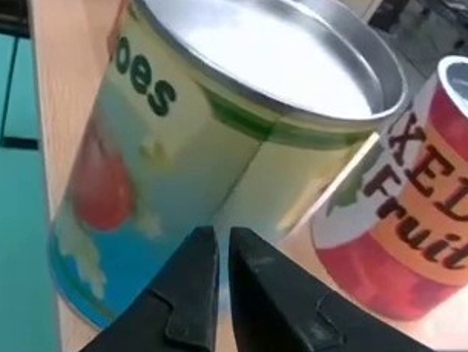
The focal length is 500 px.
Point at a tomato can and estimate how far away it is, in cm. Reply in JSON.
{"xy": [255, 82], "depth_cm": 10.2}
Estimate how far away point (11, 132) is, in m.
0.391
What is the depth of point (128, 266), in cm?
13.2
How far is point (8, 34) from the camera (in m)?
0.467
